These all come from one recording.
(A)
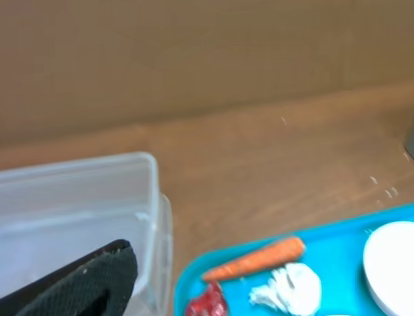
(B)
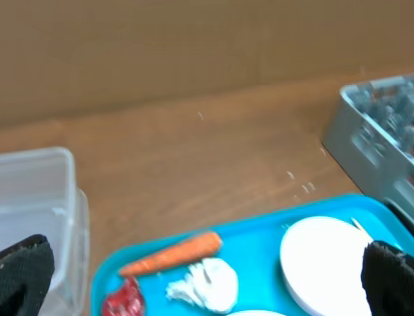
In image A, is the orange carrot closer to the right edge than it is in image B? yes
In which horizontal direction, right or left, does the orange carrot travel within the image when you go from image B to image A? right
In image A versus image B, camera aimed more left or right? left
